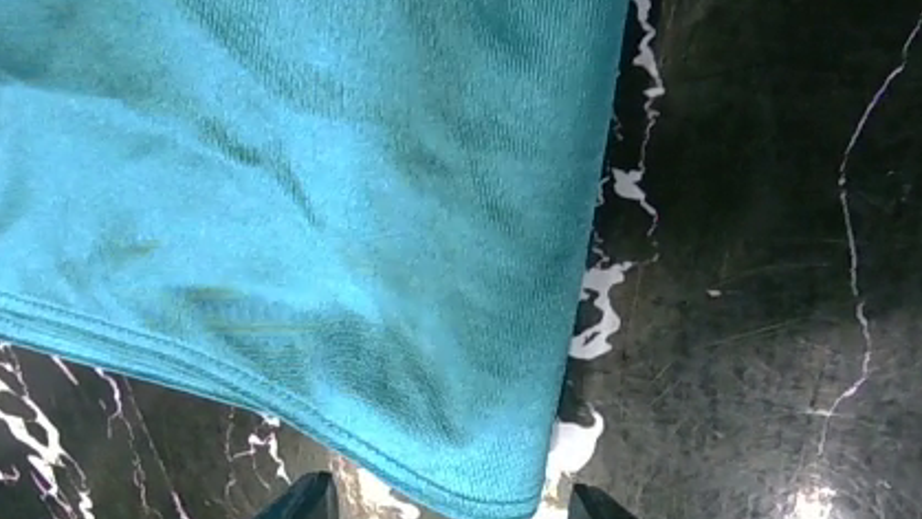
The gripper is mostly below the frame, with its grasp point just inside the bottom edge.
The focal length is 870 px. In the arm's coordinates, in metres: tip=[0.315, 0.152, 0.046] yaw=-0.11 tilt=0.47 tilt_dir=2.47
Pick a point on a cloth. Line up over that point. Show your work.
Cloth: pixel (227, 126)
Going straight down, the gripper lands at: (493, 421)
Error right in the image ≈ -0.059 m
Error up in the image ≈ 0.048 m
Image right, in the arm's axes = (cos(yaw), sin(yaw)) = (cos(-0.11), sin(-0.11)) = (0.994, -0.110)
Image up, in the arm's axes = (-sin(yaw), cos(yaw)) = (0.110, 0.994)
Move = error right × image right + error up × image up = -0.059 × (0.994, -0.110) + 0.048 × (0.110, 0.994) = (-0.053, 0.054) m
Target = tip + move = (0.315, 0.152) + (-0.053, 0.054) = (0.262, 0.206) m
Distance to move = √((-0.053)² + 0.054²) = 0.076 m
Lined up to begin with (within 0.02 m)? 0.076 ≥ 0.02, so no
